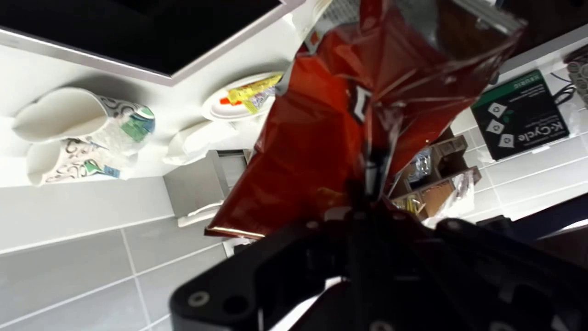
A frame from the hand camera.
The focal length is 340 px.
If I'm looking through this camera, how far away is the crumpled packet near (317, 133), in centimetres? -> Close to 14.6cm.
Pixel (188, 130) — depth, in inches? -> Close to 21.5in.
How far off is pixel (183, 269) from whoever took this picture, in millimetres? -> Depth: 798mm.
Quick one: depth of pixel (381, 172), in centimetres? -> It's roughly 12.9cm from the lens.
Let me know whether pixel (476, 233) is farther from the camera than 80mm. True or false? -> true
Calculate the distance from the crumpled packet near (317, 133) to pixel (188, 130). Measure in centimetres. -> I'd say 44.3cm.
